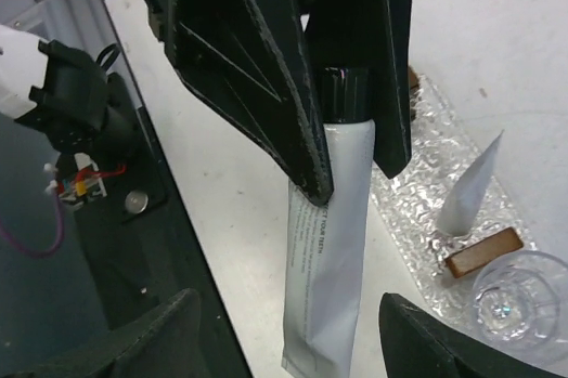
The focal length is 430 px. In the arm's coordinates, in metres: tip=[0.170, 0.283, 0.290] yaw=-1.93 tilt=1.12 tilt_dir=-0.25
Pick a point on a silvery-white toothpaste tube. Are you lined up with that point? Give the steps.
Silvery-white toothpaste tube: at (325, 234)
Going straight down, the gripper lands at: (306, 311)
Error right in the picture ≈ 0.012 m
Error up in the picture ≈ 0.028 m
Picture right, in the arm's axes = (cos(yaw), sin(yaw)) = (cos(-1.93), sin(-1.93)) = (-0.352, -0.936)
Picture up, in the arm's axes = (-sin(yaw), cos(yaw)) = (0.936, -0.352)
Move = error right · picture right + error up · picture up = 0.012 · (-0.352, -0.936) + 0.028 · (0.936, -0.352) = (0.022, -0.021) m
Goal = tip + move = (0.170, 0.283) + (0.022, -0.021) = (0.192, 0.262) m
Distance to move = √(0.022² + (-0.021)²) = 0.030 m
Lined up (within 0.02 m)? 0.030 ≥ 0.02, so no
